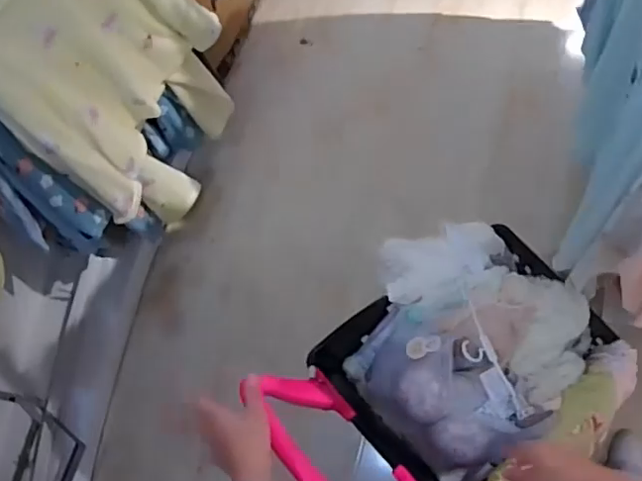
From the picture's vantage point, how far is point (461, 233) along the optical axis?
1099 millimetres

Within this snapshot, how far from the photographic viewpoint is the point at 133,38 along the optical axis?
53.67 inches

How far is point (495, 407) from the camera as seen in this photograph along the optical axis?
94.5cm

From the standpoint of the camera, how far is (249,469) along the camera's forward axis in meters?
0.60

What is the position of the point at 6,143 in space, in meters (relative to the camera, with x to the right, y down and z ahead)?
(-0.680, -0.204, 1.163)

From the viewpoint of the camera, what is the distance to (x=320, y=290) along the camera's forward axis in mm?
1634

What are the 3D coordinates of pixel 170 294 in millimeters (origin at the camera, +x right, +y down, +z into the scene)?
(-447, 153, 1756)

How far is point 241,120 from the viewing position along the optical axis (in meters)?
1.83

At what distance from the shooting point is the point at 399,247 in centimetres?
110.2

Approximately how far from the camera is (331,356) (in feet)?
3.52

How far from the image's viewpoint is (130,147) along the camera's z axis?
1454 mm

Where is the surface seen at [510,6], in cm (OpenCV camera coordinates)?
(58.4, -76.5, 179.8)
